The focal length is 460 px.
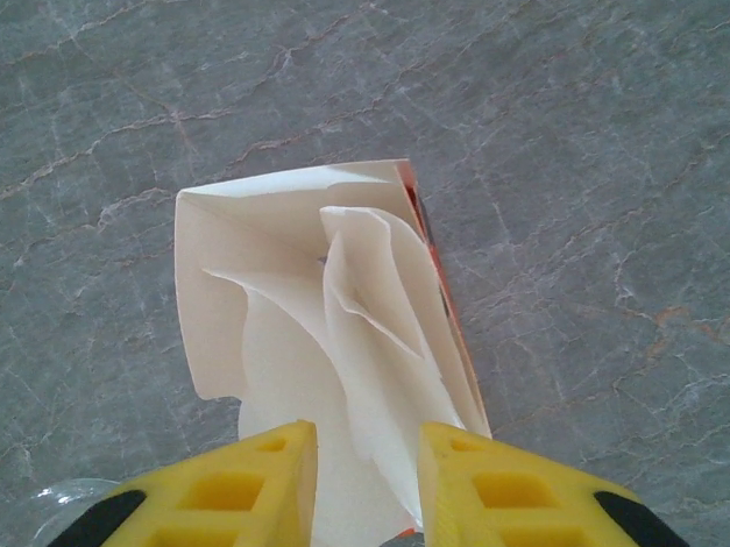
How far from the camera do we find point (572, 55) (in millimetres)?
235

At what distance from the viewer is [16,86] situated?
252mm

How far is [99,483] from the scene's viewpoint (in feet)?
0.722

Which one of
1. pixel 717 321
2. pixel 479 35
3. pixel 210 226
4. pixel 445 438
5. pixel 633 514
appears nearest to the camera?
pixel 633 514

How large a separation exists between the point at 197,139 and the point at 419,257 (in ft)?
0.600

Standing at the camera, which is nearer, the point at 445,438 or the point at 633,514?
the point at 633,514

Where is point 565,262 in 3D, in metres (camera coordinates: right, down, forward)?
(0.098, -0.005, 0.221)

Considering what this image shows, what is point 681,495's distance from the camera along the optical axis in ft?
0.670

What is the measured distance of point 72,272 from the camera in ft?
0.772

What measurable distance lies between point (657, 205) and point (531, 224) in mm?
63

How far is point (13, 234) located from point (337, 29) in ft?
0.672

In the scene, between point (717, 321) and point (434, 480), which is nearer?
point (434, 480)

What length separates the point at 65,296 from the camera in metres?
0.234

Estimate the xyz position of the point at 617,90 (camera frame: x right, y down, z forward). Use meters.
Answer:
(0.130, -0.094, 0.231)

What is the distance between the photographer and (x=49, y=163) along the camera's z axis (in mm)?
244

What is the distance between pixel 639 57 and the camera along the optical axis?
233 mm

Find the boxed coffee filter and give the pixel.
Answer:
(362,322)

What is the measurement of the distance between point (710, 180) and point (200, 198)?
241 mm
